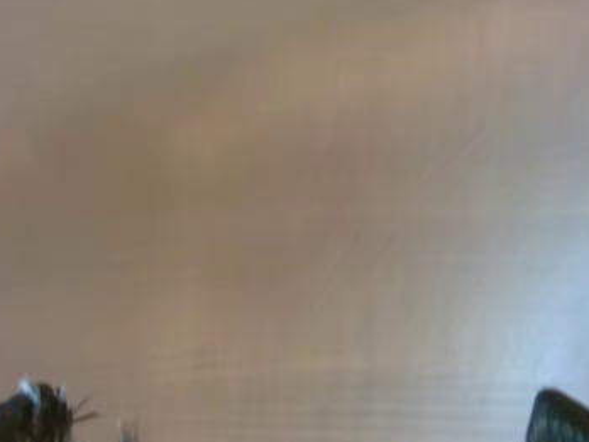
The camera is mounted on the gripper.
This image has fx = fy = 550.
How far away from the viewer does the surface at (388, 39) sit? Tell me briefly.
The distance from the camera to the surface at (388, 39) is 385 mm.
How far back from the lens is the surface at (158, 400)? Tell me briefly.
Relative to the camera, the surface at (158, 400) sits at a depth of 497 mm.
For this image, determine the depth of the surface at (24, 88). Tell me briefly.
Seen from the camera, the surface at (24, 88) lies at a depth of 508 mm.
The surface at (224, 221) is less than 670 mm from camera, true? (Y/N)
Y.
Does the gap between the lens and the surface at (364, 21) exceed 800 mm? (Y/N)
N.
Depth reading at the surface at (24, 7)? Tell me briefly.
Looking through the camera, the surface at (24, 7) is about 386 mm away.
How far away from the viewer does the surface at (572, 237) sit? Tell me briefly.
The z-distance from the camera to the surface at (572, 237) is 321 mm.
